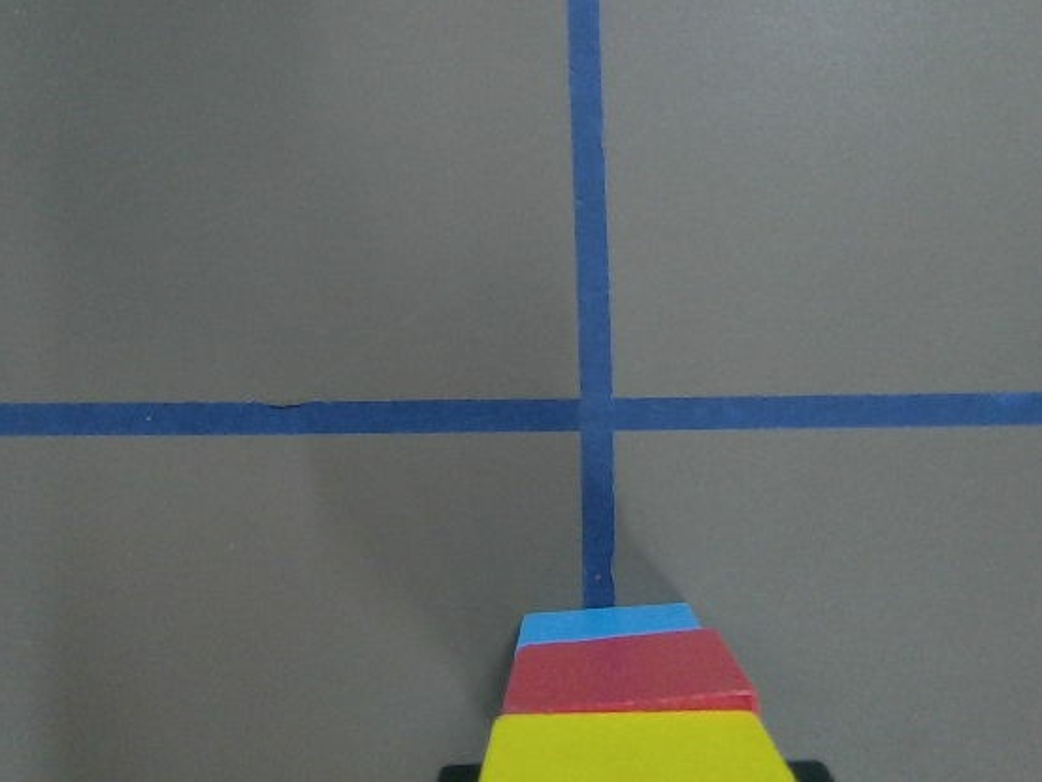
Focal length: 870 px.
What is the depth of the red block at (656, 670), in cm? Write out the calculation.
Real span ≈ 5.3 cm
Edge pixels: (511, 672), (741, 670)
Apparent span = √((741 - 511)² + (672 - 670)²) = 230 px
Depth = focal length · real span / apparent span = 870 · 5.3 / 230 = 20.0 cm
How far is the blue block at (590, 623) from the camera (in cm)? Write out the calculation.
Real span ≈ 5.0 cm
Edge pixels: (520, 631), (693, 612)
Apparent span = √((693 - 520)² + (631 - 612)²) = 174 px
Depth = focal length · real span / apparent span = 870 · 5.0 / 174 = 25.0 cm
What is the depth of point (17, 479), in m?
0.268
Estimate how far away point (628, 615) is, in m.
0.256
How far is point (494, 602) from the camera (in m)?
0.265
